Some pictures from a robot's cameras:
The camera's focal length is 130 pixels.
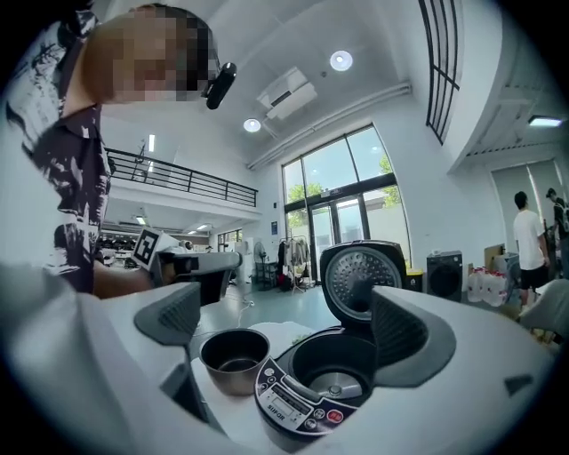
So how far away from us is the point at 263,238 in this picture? Depth: 4.87 m.
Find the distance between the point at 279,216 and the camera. Close to 4.53 m.
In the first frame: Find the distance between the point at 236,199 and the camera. Maybe 4.70 m.
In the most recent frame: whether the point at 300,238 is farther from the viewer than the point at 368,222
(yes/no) Yes
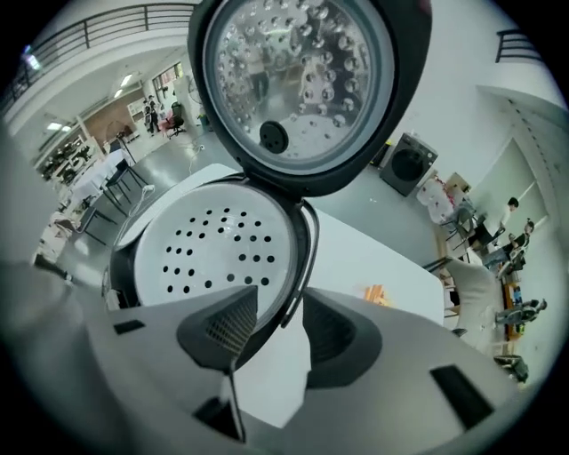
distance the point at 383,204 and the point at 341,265 Around 1.77 m.
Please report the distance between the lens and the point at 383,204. Close to 1.58 m.
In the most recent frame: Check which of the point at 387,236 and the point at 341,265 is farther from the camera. My answer is the point at 387,236.
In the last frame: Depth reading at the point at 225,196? Close to 0.15 m.
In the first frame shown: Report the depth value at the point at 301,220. It's 4.23 m away.
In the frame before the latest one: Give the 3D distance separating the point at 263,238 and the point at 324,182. Best guess: 2.86 m.
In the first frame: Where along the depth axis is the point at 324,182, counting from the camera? Somewhere near 3.85 m.
